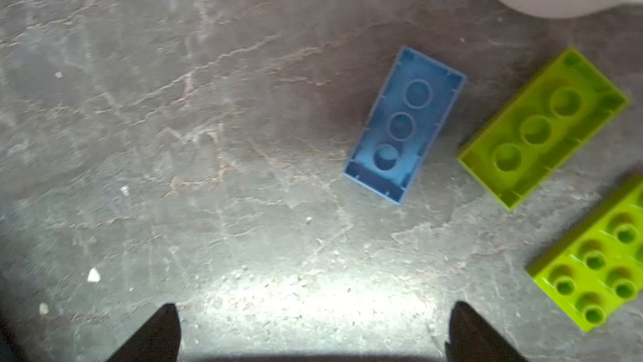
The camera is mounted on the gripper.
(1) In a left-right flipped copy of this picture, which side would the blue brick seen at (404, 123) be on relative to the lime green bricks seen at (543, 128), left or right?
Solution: Right
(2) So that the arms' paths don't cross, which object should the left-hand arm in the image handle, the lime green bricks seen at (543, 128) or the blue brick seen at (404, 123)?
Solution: The blue brick
